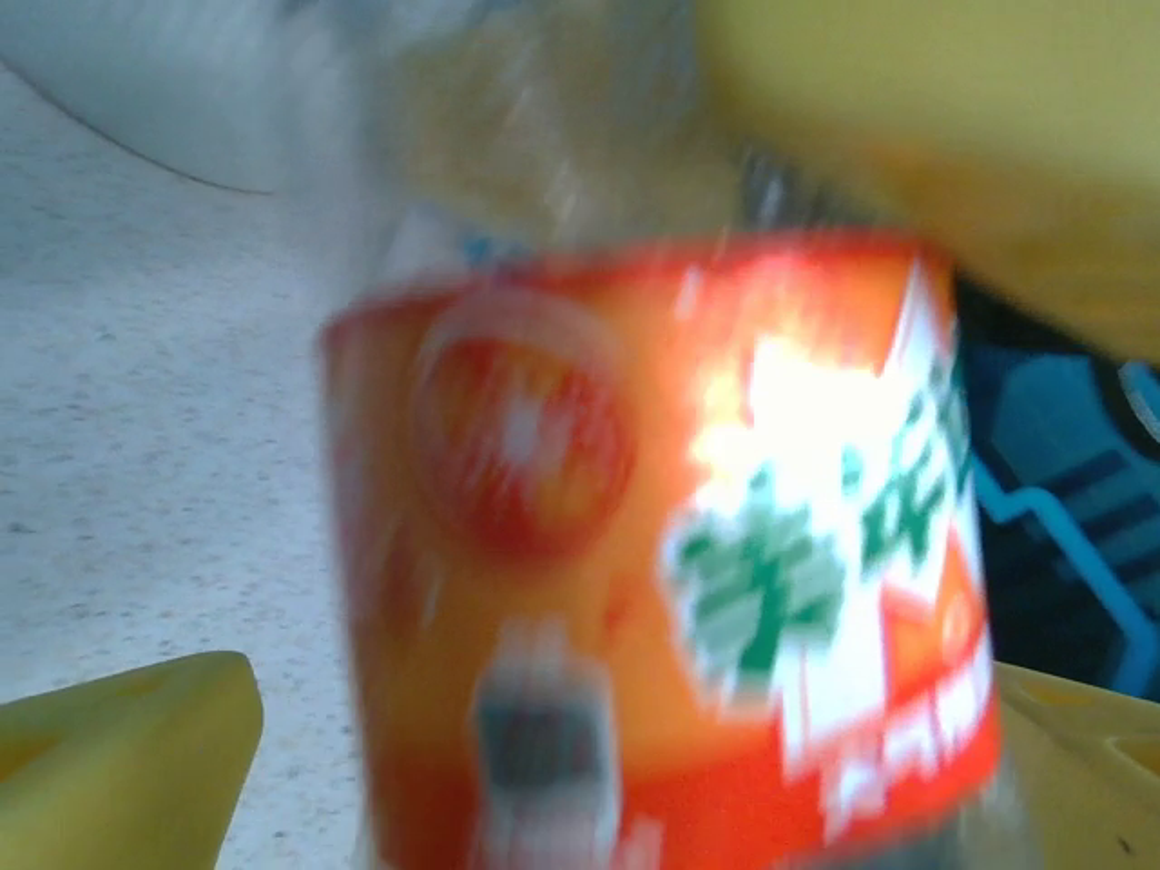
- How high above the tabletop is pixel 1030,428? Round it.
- Its height is 26 cm.
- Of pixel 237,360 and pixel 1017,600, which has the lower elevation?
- It's pixel 237,360.
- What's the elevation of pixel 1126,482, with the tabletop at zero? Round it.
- Its height is 28 cm.
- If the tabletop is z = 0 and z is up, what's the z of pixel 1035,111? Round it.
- Its height is 28 cm.
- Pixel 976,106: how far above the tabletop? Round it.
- Its height is 28 cm.
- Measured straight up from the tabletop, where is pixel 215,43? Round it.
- It's 9 cm up.
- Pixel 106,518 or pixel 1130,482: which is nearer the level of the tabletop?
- It's pixel 106,518.
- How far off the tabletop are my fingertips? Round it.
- I'd estimate 21 cm.
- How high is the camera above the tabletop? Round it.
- The camera is at 28 cm.
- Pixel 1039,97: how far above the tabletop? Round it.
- Its height is 28 cm.
